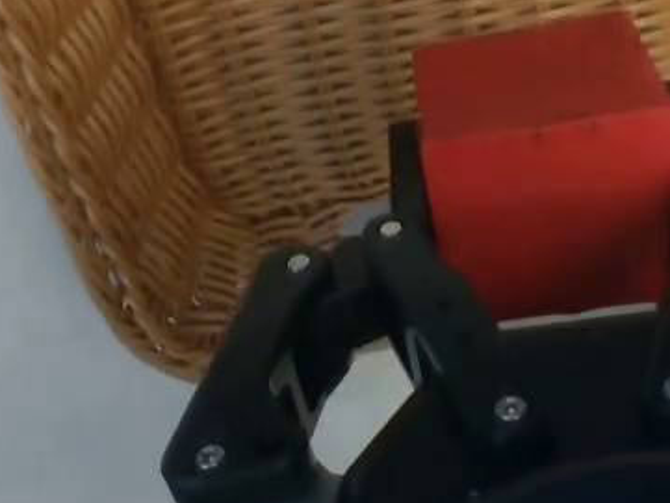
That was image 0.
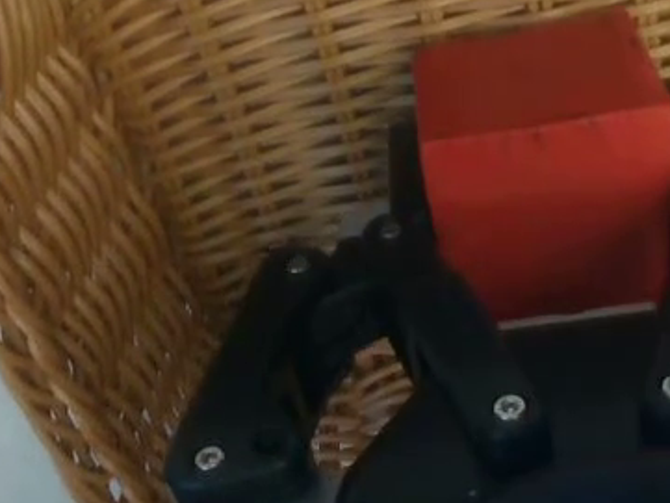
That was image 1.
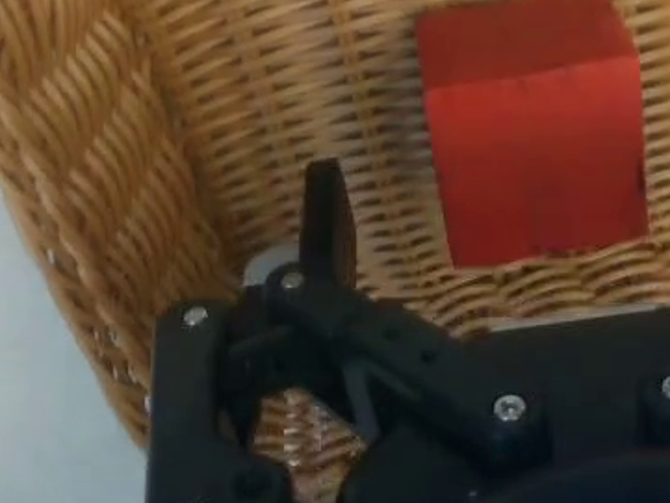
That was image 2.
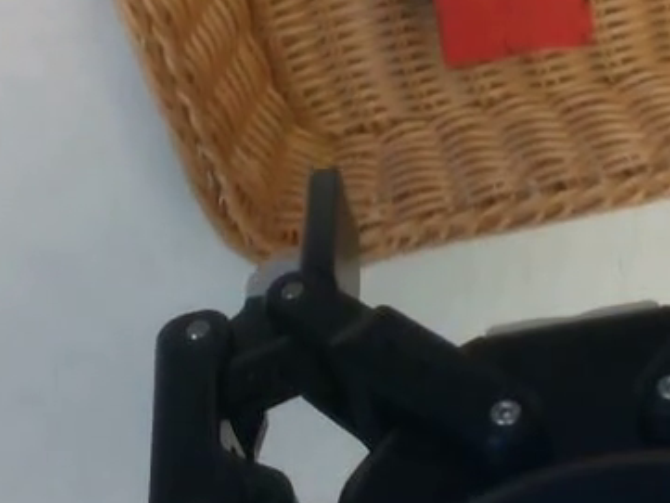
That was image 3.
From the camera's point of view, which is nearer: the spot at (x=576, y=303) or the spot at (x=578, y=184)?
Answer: The spot at (x=578, y=184) is the nearer one.
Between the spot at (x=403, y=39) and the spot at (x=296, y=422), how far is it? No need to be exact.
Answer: The distance is about 21 cm.
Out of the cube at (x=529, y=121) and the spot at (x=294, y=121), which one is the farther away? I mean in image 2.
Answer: The spot at (x=294, y=121), it's more distant.
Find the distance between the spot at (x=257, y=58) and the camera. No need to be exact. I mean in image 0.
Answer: Maybe 37 cm.
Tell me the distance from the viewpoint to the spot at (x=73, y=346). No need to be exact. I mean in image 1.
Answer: Around 26 cm.
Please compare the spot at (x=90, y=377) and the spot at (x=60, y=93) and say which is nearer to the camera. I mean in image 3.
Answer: Looks like the spot at (x=60, y=93).
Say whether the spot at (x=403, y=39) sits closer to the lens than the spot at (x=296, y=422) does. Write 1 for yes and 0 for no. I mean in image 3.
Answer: 1
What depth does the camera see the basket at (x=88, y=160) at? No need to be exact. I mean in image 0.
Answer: Maybe 33 cm.
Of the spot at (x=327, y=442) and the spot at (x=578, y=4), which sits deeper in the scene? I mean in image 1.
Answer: The spot at (x=327, y=442) is the more distant one.
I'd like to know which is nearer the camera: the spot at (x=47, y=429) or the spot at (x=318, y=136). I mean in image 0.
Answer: I'd say the spot at (x=318, y=136).
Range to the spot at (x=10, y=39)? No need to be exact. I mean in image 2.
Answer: I'd estimate 26 cm.
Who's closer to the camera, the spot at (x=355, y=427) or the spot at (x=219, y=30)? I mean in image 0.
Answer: The spot at (x=219, y=30) is the nearer one.
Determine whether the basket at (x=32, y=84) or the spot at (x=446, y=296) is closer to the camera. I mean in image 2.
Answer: The basket at (x=32, y=84) is nearer the lens.
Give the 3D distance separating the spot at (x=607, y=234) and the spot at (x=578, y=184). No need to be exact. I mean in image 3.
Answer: Just about 9 cm.
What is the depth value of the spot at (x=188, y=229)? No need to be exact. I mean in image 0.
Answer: That's 38 cm.
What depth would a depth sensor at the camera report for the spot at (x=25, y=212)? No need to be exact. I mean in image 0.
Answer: 41 cm or so.
